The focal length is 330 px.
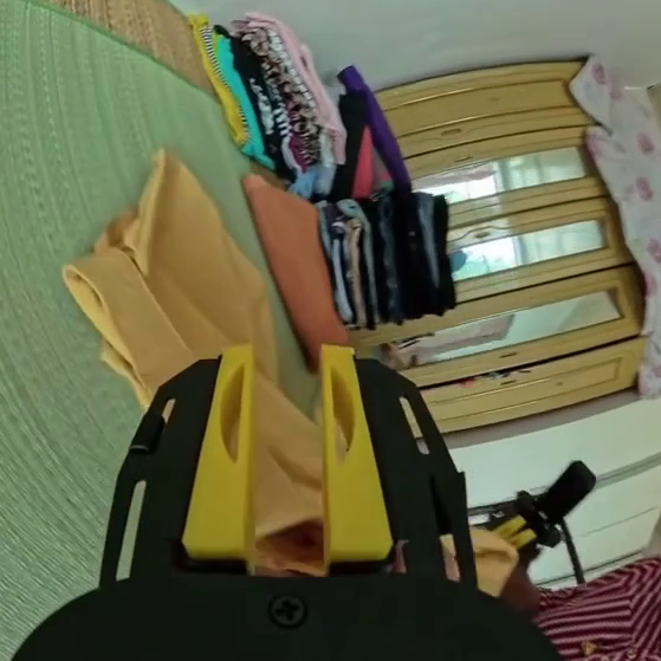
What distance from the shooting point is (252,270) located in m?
0.463

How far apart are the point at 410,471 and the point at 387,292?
944 mm

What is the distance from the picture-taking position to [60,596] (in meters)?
0.105

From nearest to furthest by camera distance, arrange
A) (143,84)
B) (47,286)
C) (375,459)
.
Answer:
1. (375,459)
2. (47,286)
3. (143,84)

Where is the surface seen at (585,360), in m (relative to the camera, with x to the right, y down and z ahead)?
(1.252, 0.113, 1.369)

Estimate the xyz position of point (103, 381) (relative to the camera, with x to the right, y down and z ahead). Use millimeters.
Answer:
(-163, 34, 202)

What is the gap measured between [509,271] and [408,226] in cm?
74.6

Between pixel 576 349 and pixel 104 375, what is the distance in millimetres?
1776

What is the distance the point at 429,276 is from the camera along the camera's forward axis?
0.952m

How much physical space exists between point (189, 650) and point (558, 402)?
192.2 cm

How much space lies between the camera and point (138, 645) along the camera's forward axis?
0.032 m

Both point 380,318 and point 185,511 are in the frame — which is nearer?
point 185,511

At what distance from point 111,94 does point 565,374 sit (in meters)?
1.874

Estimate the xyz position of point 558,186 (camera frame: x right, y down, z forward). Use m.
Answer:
(1.031, -0.656, 1.242)

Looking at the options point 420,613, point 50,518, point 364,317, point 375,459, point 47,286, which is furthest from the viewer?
point 364,317

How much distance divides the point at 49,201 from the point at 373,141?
104.0 cm

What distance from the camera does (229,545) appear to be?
5.7cm

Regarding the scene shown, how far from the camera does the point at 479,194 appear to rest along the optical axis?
1.312 metres

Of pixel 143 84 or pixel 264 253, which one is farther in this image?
pixel 264 253

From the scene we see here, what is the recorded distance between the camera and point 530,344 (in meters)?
1.421

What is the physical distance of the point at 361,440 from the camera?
0.083 metres

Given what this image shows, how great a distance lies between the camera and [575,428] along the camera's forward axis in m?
1.462
